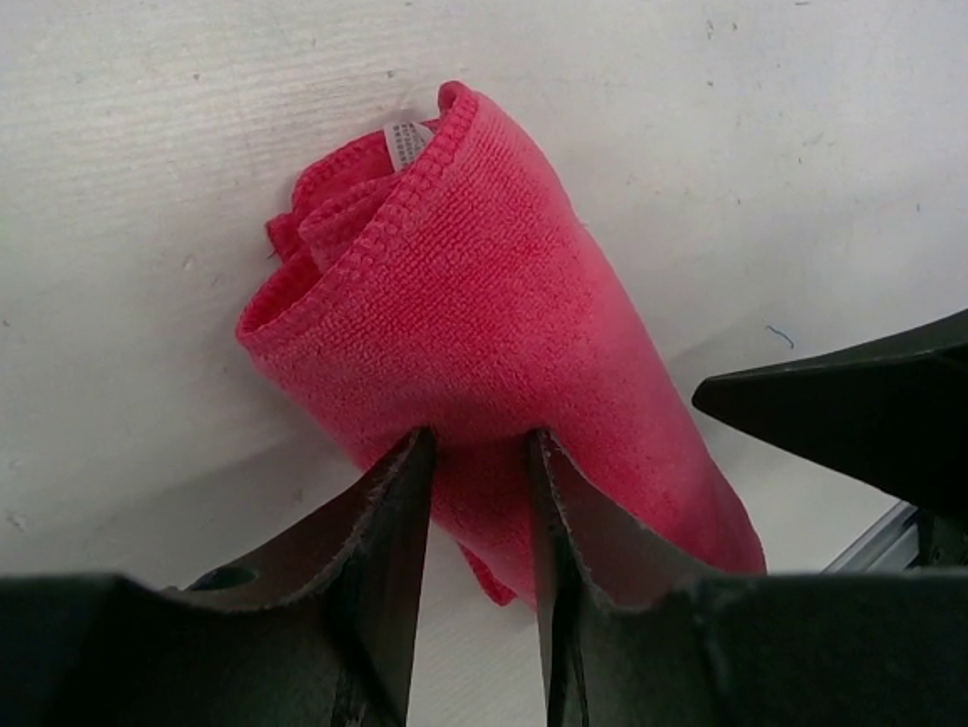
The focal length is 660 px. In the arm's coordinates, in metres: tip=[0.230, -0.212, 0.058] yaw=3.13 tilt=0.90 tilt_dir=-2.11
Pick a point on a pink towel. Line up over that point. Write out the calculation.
Pink towel: at (445, 298)
Where the gripper would land: (481, 437)
Offset right in the picture ≈ -0.013 m
Offset up in the picture ≈ 0.033 m
Picture right, in the arm's axes = (cos(yaw), sin(yaw)) = (cos(3.13), sin(3.13)) = (-1.000, 0.012)
Picture up, in the arm's axes = (-sin(yaw), cos(yaw)) = (-0.012, -1.000)
Move = offset right · picture right + offset up · picture up = -0.013 · (-1.000, 0.012) + 0.033 · (-0.012, -1.000) = (0.013, -0.033) m
New position = tip + move = (0.230, -0.212) + (0.013, -0.033) = (0.243, -0.245) m
Length of the move = √(0.013² + (-0.033)²) = 0.035 m
Lined up already (within 0.02 m)? 0.035 ≥ 0.02, so no
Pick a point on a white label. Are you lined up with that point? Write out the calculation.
White label: at (408, 138)
Where the gripper would land: (481, 437)
Offset right in the picture ≈ -0.004 m
Offset up in the picture ≈ 0.071 m
Picture right, in the arm's axes = (cos(yaw), sin(yaw)) = (cos(3.13), sin(3.13)) = (-1.000, 0.012)
Picture up, in the arm's axes = (-sin(yaw), cos(yaw)) = (-0.012, -1.000)
Move = offset right · picture right + offset up · picture up = -0.004 · (-1.000, 0.012) + 0.071 · (-0.012, -1.000) = (0.003, -0.071) m
New position = tip + move = (0.230, -0.212) + (0.003, -0.071) = (0.233, -0.283) m
Length of the move = √(0.003² + (-0.071)²) = 0.071 m
Lined up (within 0.02 m)? 0.071 ≥ 0.02, so no
